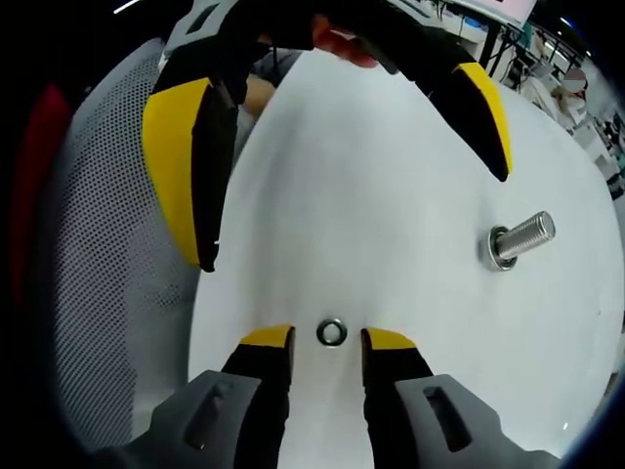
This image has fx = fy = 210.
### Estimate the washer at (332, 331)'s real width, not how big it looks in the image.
2.0 centimetres

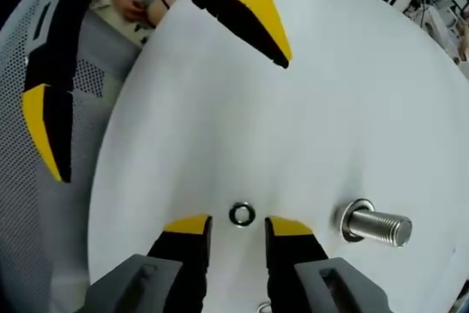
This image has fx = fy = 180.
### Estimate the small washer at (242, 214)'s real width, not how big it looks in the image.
1.9 centimetres

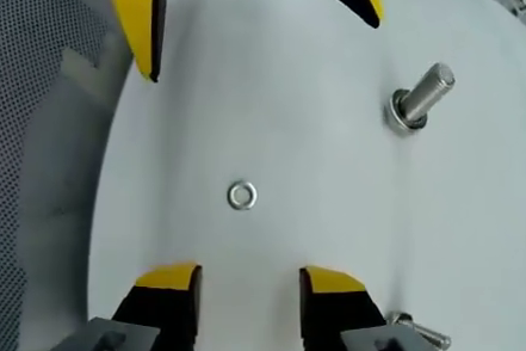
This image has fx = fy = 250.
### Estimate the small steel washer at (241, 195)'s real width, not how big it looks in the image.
2.0 centimetres

